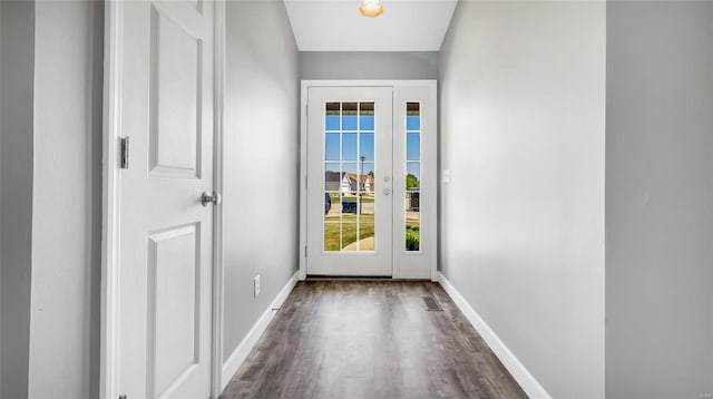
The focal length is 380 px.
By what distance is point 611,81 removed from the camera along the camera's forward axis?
110cm

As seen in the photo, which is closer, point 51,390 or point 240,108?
point 51,390

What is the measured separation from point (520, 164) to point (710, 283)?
2.67ft

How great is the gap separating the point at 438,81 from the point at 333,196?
5.05 ft

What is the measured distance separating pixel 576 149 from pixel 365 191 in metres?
2.64

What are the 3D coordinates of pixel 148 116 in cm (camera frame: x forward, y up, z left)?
(117, 26, 64)

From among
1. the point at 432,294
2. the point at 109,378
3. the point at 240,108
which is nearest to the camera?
the point at 109,378

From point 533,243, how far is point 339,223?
2407 millimetres

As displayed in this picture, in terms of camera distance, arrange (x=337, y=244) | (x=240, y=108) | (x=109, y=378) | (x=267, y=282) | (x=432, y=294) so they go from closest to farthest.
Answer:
(x=109, y=378) → (x=240, y=108) → (x=267, y=282) → (x=432, y=294) → (x=337, y=244)

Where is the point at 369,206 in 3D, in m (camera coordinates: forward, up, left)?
(3.83, -0.07, -0.13)

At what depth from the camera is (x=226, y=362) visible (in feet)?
5.66

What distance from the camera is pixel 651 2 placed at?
1105 mm

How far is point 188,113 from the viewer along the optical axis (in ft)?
4.72

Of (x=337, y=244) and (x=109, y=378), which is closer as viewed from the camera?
(x=109, y=378)

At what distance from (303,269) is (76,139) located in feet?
9.81

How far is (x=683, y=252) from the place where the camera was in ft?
3.63

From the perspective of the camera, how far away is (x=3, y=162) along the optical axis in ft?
2.33

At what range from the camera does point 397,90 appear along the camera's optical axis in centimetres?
378

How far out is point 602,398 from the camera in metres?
1.15

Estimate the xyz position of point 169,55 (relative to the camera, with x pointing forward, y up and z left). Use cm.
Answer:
(128, 49, 63)

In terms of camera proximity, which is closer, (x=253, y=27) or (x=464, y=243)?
(x=253, y=27)

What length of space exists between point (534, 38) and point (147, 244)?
1669 mm

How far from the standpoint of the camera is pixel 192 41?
145 centimetres
